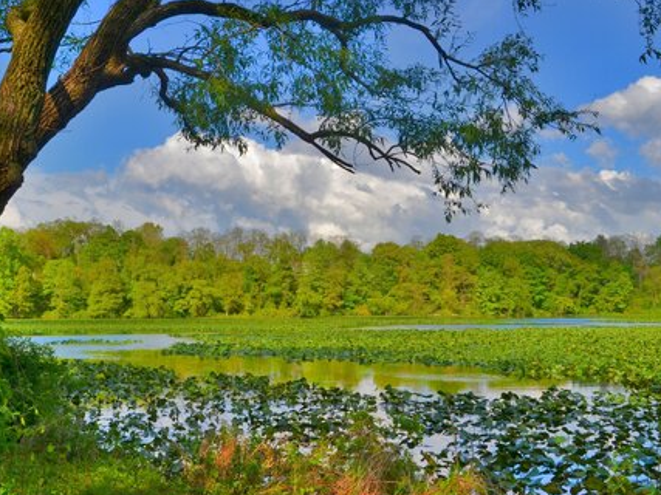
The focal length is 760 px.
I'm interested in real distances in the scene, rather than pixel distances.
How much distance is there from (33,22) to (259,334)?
26960mm

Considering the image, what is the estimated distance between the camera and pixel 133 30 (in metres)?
5.77

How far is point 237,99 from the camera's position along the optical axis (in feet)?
20.7

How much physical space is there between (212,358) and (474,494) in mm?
16125

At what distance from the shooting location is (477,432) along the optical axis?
9555mm

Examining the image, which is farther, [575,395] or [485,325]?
[485,325]

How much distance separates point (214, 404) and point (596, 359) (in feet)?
37.0

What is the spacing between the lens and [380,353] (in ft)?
70.5

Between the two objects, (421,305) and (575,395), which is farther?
(421,305)

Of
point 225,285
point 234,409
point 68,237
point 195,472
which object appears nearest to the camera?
point 195,472

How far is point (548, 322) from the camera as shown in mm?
52046

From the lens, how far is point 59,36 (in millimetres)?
4579

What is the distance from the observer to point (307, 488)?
6254mm

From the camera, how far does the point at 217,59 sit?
20.9 ft

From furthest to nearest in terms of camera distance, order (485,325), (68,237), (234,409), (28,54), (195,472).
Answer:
(68,237) → (485,325) → (234,409) → (195,472) → (28,54)

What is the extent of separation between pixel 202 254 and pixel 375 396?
5303cm

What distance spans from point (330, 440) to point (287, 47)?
13.2ft

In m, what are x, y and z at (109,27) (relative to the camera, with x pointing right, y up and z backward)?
(-1.54, 1.53, -5.23)

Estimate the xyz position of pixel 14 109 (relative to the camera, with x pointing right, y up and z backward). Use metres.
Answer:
(-1.86, 0.82, -4.42)

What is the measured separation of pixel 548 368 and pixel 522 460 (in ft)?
33.1

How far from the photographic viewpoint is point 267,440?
7.84 metres

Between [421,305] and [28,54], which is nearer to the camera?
[28,54]

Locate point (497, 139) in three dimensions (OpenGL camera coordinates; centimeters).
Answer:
(165, 106, -754)
